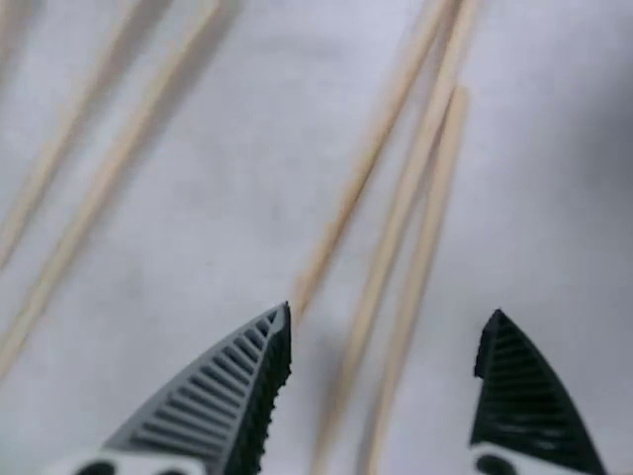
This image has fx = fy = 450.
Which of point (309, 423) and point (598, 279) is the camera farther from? point (309, 423)
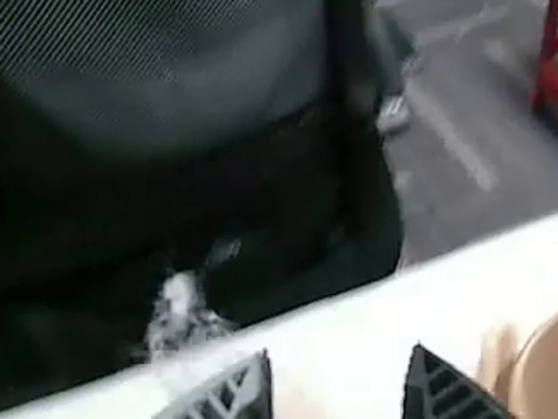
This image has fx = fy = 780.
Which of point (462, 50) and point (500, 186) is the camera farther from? point (462, 50)
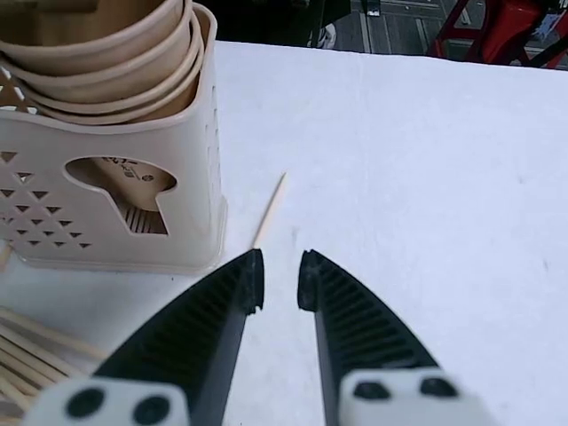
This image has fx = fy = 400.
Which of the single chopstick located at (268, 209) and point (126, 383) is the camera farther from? the single chopstick located at (268, 209)
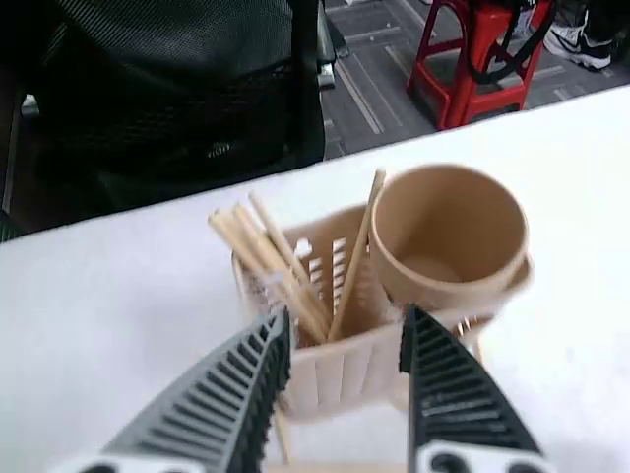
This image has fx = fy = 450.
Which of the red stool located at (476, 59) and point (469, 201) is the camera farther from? the red stool located at (476, 59)
